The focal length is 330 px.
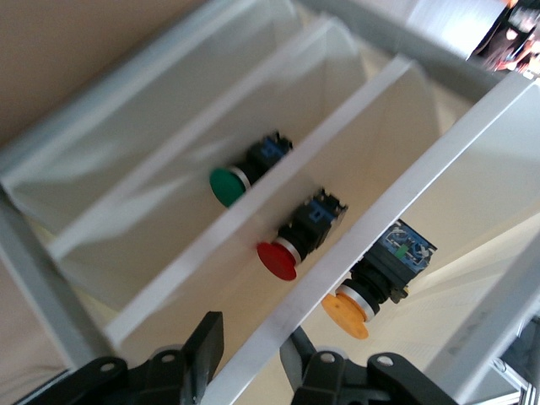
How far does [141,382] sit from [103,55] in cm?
21.8

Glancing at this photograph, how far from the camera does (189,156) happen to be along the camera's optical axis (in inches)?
8.90

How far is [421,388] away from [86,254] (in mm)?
202

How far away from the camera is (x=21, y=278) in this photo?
184mm

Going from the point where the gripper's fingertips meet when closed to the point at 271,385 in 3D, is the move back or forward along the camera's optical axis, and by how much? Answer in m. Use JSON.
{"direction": "forward", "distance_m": 0.040}

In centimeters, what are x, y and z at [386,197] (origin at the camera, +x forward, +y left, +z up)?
(16.0, -5.6, 0.4)

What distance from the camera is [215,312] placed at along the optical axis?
5.90 inches

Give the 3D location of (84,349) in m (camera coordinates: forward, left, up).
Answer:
(0.167, 0.097, -0.074)

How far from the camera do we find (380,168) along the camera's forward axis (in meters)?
0.328

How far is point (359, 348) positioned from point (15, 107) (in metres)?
0.330

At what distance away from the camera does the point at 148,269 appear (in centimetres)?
28.1

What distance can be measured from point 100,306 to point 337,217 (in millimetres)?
179

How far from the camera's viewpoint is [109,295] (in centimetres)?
21.1

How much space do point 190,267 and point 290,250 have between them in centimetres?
8.7

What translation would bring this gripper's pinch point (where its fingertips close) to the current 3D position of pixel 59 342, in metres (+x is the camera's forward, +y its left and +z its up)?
(0.003, 0.100, -0.008)

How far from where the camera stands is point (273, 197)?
0.662 feet

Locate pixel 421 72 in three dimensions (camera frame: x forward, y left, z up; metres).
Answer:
(0.217, -0.100, 0.090)

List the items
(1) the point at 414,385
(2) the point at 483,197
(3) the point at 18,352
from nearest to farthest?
(1) the point at 414,385
(2) the point at 483,197
(3) the point at 18,352

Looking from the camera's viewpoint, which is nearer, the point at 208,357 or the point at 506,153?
the point at 208,357

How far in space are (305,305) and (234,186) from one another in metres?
0.139

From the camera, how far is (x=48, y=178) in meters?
0.233

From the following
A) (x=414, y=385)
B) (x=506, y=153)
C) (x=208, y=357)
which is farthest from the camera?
(x=506, y=153)

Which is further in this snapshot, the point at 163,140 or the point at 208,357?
the point at 163,140

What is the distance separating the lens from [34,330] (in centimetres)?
38.4

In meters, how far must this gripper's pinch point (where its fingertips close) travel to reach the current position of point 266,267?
0.105

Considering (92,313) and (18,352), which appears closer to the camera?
(92,313)

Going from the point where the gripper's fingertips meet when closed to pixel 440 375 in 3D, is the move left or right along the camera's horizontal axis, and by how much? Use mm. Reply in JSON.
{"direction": "right", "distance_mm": 87}
